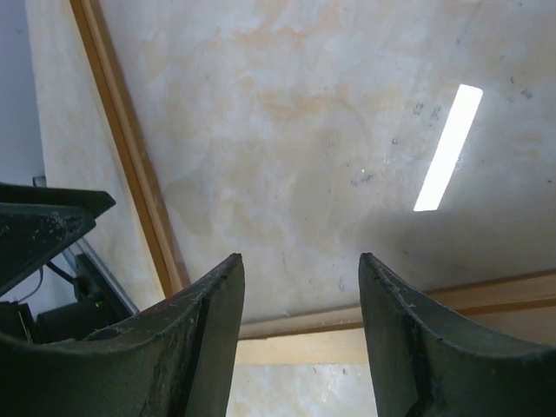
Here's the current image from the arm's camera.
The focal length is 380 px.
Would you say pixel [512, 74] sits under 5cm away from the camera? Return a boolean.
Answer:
false
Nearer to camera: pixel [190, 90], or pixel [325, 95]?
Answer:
pixel [325, 95]
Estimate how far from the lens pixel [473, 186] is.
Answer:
12.0cm
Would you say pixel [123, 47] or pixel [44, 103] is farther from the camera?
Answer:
pixel [44, 103]
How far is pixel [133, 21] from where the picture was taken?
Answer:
27.8cm
